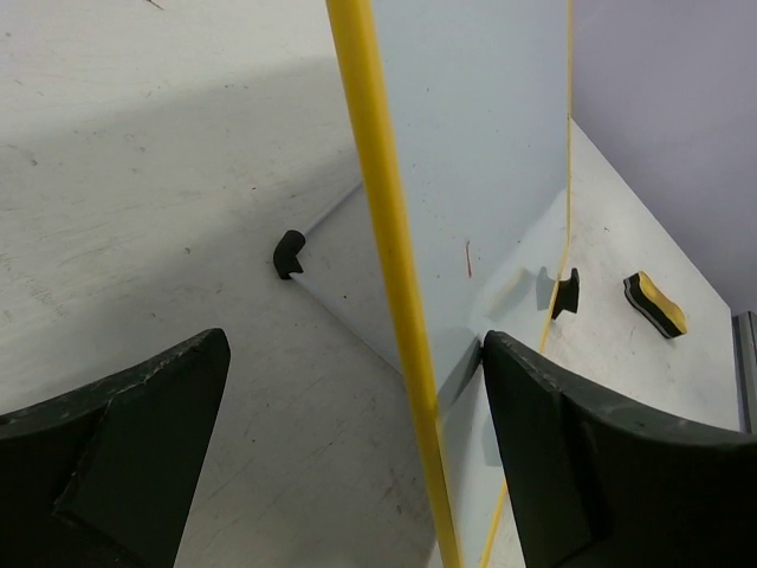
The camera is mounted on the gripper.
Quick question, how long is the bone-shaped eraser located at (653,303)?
7.5 cm
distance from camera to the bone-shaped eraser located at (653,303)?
44.6 cm
